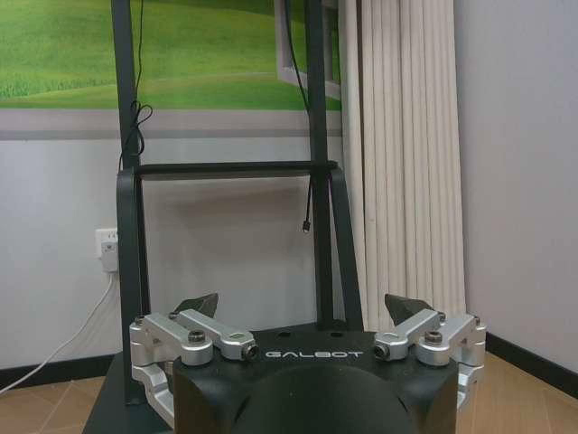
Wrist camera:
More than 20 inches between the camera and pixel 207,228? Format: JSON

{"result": true}

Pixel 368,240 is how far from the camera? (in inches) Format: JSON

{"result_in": 41.9}

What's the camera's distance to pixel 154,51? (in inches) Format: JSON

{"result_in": 40.2}

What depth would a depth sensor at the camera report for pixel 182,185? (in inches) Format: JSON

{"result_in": 42.0}

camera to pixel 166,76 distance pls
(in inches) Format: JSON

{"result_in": 40.7}

